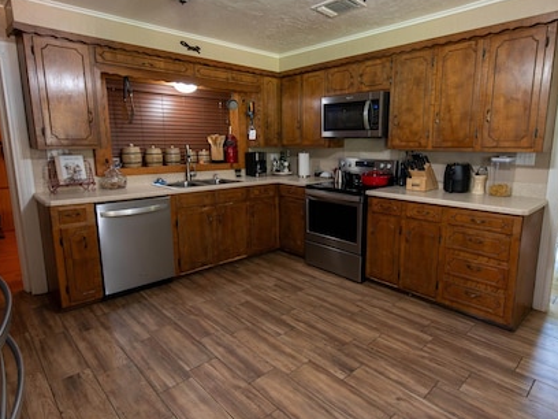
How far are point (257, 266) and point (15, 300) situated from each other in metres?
2.22

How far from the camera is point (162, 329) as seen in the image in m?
2.66

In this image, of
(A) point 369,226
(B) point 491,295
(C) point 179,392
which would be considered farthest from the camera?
(A) point 369,226

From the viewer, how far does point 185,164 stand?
416cm

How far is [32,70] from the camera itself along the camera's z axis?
2.84 metres

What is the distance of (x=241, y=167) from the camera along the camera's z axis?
4.53 m

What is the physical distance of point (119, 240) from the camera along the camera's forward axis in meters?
3.12

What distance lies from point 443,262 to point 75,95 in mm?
3458

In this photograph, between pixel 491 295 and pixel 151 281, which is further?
pixel 151 281

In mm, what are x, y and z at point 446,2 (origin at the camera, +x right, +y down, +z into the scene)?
(1387, -1707, 2655)

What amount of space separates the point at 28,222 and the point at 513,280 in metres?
4.08

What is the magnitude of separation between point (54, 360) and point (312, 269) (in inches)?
92.4

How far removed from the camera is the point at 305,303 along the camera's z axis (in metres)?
2.99

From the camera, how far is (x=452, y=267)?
2704 millimetres

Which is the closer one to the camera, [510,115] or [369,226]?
[510,115]

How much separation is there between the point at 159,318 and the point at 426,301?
226 centimetres

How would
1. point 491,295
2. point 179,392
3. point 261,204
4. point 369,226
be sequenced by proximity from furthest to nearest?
point 261,204 → point 369,226 → point 491,295 → point 179,392

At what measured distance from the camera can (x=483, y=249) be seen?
2.50 meters

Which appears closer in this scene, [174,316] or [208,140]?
[174,316]

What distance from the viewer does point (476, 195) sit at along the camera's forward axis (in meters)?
2.91

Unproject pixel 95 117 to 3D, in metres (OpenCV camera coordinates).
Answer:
(-1.65, -0.84, 3.19)

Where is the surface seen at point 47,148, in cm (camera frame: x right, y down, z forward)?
(-197, -53, 305)

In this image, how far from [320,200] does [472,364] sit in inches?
78.9
